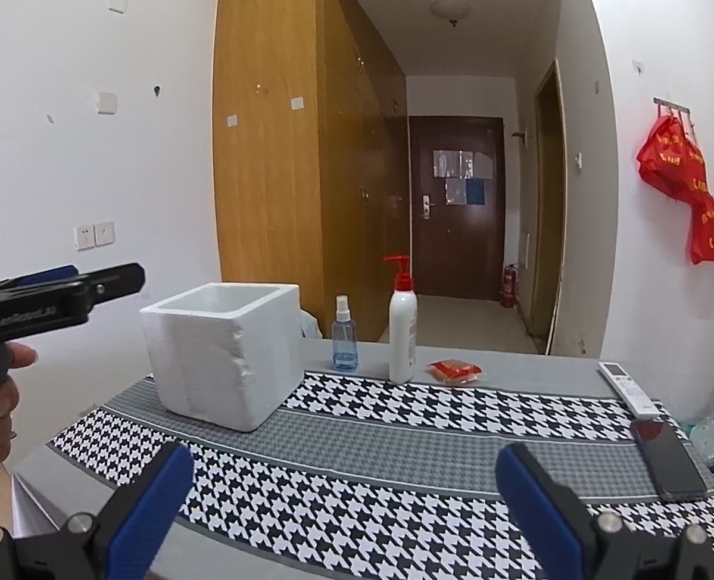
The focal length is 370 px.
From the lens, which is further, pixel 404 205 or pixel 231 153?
pixel 404 205

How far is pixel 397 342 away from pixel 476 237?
356.8cm

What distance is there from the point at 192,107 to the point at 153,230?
66.7 cm

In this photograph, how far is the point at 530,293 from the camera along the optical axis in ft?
9.55

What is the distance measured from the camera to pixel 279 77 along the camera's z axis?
1522mm

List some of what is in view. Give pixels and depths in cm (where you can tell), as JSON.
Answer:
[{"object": "white remote", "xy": [629, 390], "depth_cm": 45.9}, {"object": "houndstooth table cover", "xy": [373, 501], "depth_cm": 31.9}, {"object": "dark phone", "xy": [671, 462]}]

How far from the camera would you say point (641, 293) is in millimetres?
1169

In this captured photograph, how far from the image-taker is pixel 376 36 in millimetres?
2430

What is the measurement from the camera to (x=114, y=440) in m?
0.40

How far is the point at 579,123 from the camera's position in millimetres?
1528

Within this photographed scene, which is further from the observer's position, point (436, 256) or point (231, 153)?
point (436, 256)

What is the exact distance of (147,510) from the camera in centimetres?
6.8

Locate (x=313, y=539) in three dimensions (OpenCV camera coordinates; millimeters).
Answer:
(-38, 221, 270)

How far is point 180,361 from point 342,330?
27.2 centimetres

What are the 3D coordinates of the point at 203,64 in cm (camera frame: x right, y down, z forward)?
(-76.5, -121.1, 151.7)

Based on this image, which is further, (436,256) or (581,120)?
(436,256)

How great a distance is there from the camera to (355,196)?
211.3 centimetres

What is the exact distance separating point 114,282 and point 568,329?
2.10 meters
